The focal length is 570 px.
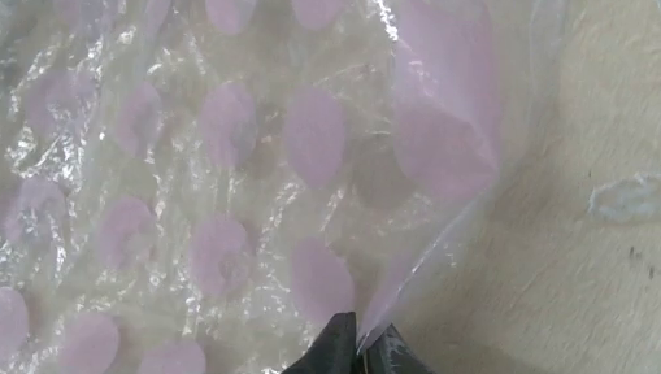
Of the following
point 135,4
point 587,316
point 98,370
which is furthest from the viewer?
point 135,4

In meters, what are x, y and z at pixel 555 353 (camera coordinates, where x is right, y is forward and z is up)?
(0.060, 0.147, -0.045)

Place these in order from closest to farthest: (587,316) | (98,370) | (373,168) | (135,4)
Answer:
1. (587,316)
2. (373,168)
3. (98,370)
4. (135,4)

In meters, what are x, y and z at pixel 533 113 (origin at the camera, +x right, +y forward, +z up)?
(0.059, 0.160, 0.021)

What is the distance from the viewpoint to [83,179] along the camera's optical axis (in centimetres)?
21.1

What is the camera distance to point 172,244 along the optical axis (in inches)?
7.59

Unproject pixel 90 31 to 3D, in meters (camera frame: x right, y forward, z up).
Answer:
(-0.092, 0.223, 0.060)

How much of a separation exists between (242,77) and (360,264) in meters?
0.076

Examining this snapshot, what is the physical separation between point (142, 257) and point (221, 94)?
0.203 ft

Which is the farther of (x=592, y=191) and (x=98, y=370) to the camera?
(x=98, y=370)

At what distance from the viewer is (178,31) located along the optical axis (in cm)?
20.7

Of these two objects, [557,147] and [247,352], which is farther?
[247,352]

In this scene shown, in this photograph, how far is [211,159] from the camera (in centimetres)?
19.3

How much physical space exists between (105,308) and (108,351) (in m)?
0.014

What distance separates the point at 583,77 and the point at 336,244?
0.287 feet

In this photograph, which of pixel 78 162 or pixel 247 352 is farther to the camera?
pixel 78 162

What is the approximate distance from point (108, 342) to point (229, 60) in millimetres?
104

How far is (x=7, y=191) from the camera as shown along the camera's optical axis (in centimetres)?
22.2

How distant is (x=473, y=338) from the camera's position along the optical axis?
0.156 m

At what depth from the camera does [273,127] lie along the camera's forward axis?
0.187m

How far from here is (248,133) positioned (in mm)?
190

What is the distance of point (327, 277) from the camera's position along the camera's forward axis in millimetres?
172

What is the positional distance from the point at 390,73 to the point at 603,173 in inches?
2.71
